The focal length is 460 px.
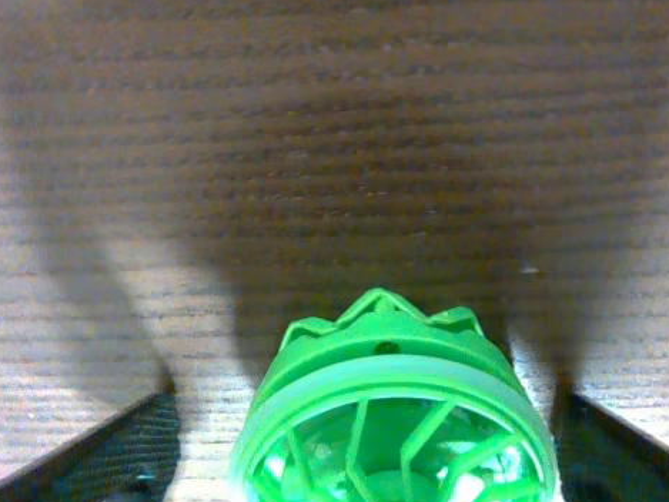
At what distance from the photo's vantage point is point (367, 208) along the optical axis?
0.250 feet

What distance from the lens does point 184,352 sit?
9.0cm

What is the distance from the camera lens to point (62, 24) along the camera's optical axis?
0.222ft

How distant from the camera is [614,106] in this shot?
6.7cm

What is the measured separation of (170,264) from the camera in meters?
0.082

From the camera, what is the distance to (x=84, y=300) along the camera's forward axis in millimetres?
86

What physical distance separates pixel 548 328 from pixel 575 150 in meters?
0.033

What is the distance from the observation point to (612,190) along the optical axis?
0.072 meters

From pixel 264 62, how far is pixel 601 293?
0.069 m

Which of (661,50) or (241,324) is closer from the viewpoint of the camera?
(661,50)

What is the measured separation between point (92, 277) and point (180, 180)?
0.084 ft

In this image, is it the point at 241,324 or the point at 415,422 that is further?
the point at 241,324

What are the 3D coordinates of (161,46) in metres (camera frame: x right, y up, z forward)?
(-0.025, 0.029, 0.068)

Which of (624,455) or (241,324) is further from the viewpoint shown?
(241,324)

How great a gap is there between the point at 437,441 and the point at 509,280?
31 millimetres

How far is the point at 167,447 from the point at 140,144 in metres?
0.059

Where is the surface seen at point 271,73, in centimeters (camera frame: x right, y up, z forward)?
(-0.9, 2.6, 6.9)

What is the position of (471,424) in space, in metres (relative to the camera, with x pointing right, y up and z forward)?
(0.019, -0.024, 0.063)

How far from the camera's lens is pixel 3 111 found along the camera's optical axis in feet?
0.240

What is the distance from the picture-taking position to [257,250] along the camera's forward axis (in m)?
0.080
